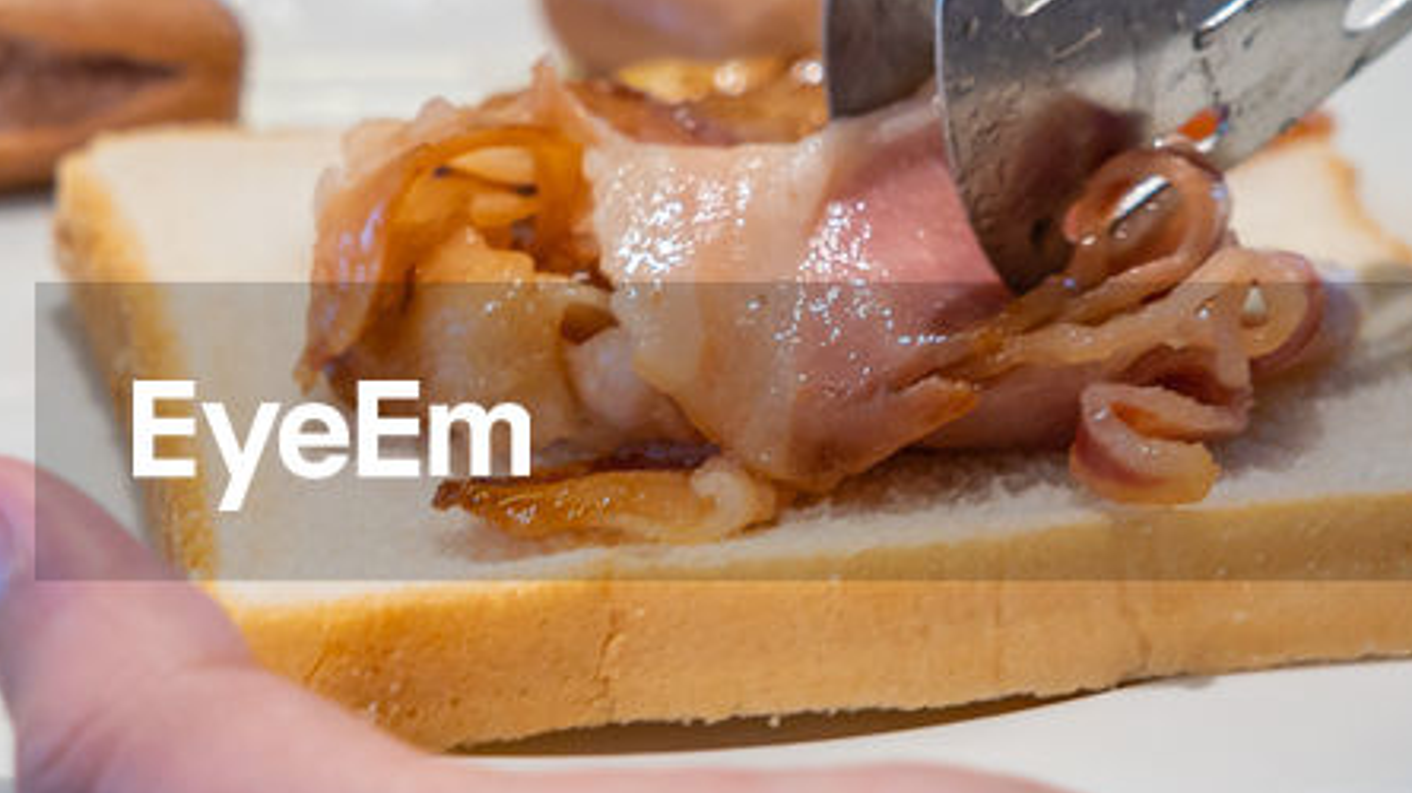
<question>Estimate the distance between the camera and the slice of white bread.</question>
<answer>442mm</answer>
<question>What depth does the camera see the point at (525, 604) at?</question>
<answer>437mm</answer>
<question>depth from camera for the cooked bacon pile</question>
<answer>444mm</answer>
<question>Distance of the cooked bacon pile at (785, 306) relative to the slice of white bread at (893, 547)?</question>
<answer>21mm</answer>
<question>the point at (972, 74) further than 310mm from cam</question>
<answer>Yes</answer>
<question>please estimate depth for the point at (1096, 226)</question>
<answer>454mm</answer>
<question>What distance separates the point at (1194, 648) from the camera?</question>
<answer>441mm</answer>
